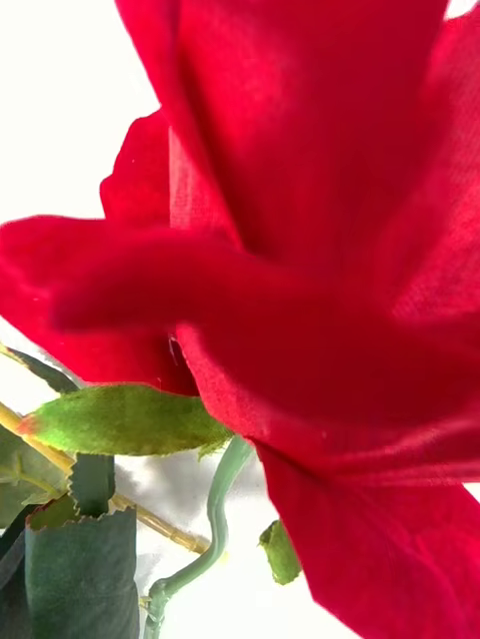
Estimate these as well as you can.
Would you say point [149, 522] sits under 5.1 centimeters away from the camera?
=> Nope
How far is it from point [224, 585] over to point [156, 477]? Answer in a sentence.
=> They're about 5 centimeters apart.
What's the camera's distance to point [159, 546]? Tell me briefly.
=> 12 centimeters.
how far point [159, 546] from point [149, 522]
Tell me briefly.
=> roughly 1 centimeter
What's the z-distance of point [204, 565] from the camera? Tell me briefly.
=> Close to 12 centimeters.
